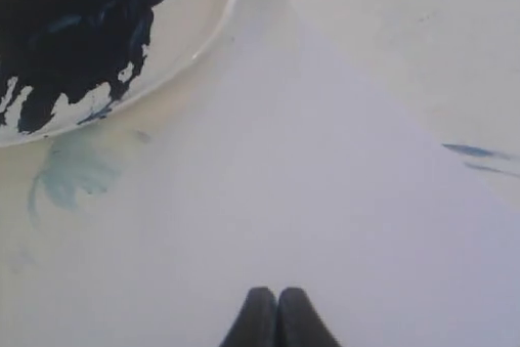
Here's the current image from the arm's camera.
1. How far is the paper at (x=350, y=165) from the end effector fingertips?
~133 millimetres
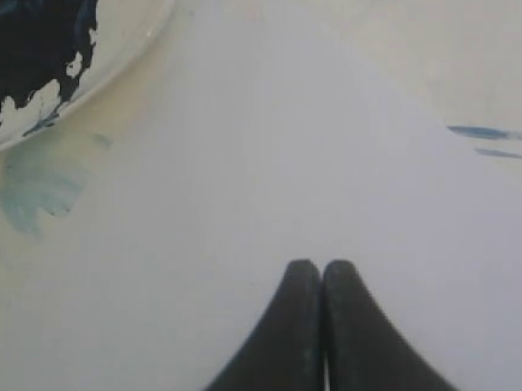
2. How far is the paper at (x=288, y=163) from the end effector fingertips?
~117 millimetres
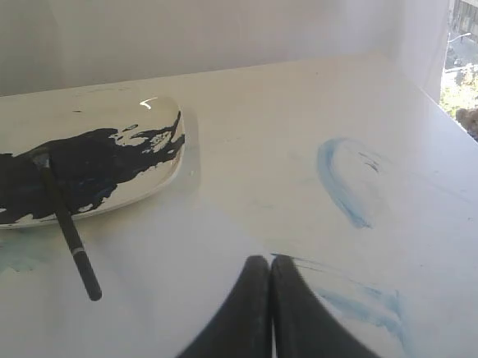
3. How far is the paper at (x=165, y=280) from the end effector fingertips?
~216 millimetres
